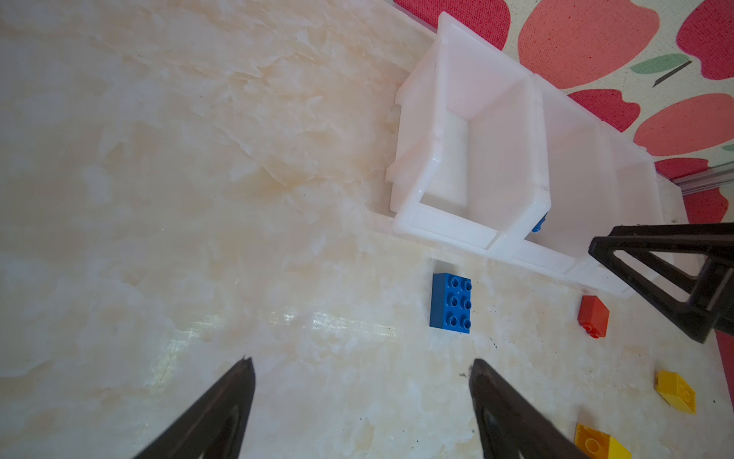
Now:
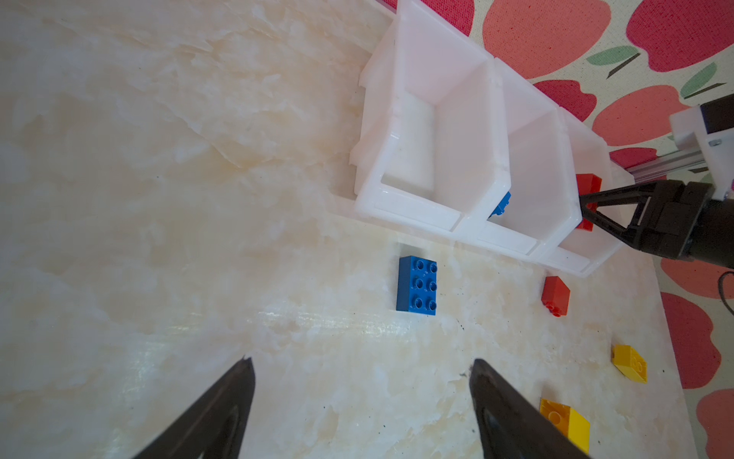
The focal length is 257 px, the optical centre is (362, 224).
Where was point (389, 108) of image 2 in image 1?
[431, 132]
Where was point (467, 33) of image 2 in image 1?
[501, 46]
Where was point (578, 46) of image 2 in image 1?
[621, 55]
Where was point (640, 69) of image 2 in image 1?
[691, 77]
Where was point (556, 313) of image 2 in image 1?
[594, 335]
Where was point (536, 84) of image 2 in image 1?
[572, 94]
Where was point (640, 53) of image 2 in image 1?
[692, 61]
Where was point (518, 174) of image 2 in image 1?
[557, 191]
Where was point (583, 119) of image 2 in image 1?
[623, 129]
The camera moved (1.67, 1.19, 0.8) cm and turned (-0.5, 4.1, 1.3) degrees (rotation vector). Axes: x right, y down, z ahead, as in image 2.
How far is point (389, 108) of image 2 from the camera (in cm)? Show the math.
In image 1: (431, 132)
Lens distortion: small, but non-square pixels can throw off triangulation
Depth ~ 19.1 cm
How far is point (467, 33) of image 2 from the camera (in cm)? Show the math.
In image 1: (501, 46)
Lens distortion: small, but non-square pixels can throw off triangulation
Depth ~ 39.9 cm
